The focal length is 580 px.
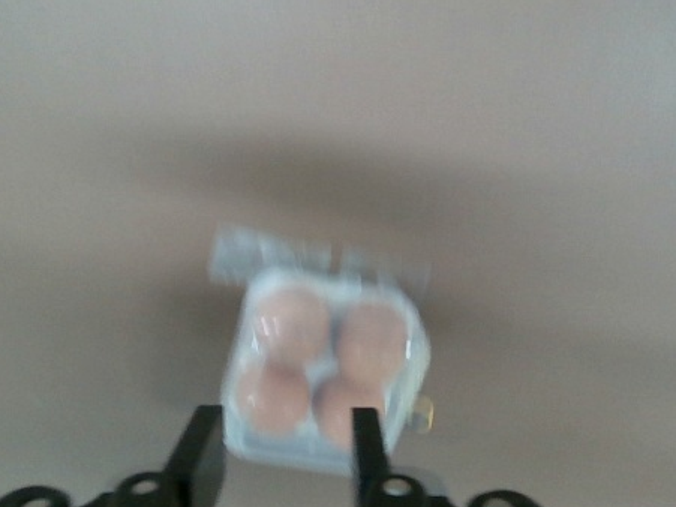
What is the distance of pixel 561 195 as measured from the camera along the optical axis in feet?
1.170

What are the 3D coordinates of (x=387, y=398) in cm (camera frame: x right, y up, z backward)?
(2.8, -8.4, -34.4)

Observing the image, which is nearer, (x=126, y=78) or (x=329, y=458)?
(x=126, y=78)

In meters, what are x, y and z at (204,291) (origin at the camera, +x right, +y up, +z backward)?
(-0.080, -0.023, -0.346)

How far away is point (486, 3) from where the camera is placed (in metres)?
0.310

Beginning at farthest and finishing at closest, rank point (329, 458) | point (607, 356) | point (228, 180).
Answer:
point (607, 356)
point (329, 458)
point (228, 180)

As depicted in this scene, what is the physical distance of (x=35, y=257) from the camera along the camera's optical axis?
32.3cm

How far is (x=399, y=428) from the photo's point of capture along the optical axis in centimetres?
38.1

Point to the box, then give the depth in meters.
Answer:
(321, 372), 0.337 meters

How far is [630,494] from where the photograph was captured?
45.0 centimetres

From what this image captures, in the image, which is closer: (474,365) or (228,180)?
(228,180)

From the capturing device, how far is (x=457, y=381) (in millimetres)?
393

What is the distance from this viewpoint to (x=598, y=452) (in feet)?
1.415

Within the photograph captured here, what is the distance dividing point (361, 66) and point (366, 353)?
157 mm

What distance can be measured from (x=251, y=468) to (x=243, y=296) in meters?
0.126

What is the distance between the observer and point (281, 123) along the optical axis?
1.042 feet

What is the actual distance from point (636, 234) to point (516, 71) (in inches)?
5.35

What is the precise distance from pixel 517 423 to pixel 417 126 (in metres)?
0.222
